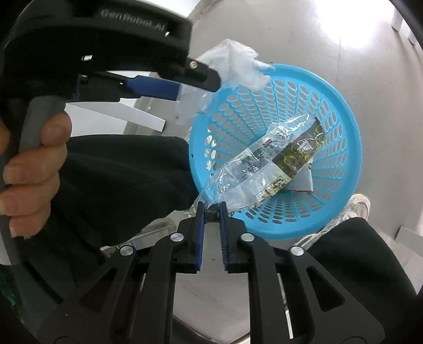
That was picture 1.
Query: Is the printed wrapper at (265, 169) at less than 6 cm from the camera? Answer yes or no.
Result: no
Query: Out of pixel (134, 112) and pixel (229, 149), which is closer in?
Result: pixel (229, 149)
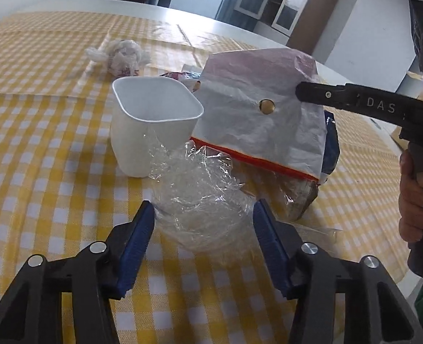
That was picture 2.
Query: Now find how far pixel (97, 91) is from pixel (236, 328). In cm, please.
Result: 26.7 cm
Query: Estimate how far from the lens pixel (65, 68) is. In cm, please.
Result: 23.3 cm
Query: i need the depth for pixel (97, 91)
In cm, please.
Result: 22.3 cm
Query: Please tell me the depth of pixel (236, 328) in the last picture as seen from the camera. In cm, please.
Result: 11.7 cm
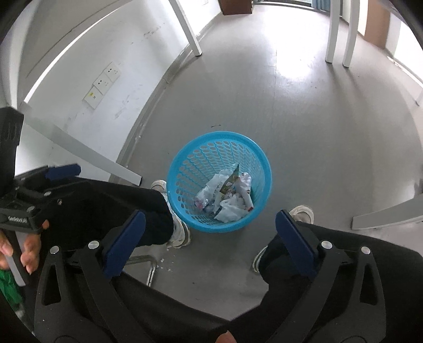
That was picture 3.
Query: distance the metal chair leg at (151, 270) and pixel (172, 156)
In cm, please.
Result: 51.4 cm
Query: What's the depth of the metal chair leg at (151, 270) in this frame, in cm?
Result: 53.4 cm
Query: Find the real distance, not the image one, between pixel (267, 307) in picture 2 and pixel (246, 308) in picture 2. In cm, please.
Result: 1.7 cm
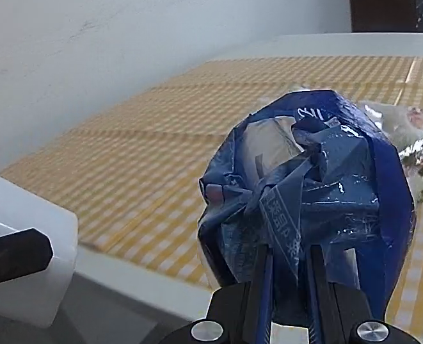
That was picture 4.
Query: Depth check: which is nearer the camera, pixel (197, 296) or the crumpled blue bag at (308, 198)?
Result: the crumpled blue bag at (308, 198)
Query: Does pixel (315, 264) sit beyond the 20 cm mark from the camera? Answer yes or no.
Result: no
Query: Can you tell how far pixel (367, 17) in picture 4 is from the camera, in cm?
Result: 228.5 cm
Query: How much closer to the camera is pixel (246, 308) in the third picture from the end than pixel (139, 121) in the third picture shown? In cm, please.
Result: 69.9 cm
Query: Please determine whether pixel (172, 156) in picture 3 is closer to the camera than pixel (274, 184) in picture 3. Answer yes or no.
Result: no
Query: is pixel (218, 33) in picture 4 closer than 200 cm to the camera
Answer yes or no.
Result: yes
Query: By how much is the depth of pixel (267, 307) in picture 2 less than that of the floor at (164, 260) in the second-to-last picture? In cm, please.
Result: 41.9 cm
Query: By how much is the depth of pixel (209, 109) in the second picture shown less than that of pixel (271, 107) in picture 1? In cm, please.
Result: 13.0 cm
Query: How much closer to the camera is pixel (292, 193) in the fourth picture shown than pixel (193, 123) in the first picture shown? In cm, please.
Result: 14.5 cm
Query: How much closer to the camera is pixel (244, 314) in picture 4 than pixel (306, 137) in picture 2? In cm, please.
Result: 9.9 cm
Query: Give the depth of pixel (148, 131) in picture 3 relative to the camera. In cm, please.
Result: 84.0 cm
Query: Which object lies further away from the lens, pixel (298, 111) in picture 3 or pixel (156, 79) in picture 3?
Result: pixel (156, 79) in picture 3
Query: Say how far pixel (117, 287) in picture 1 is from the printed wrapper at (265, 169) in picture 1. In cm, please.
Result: 14.5 cm
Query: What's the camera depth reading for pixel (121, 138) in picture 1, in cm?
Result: 25.9 cm
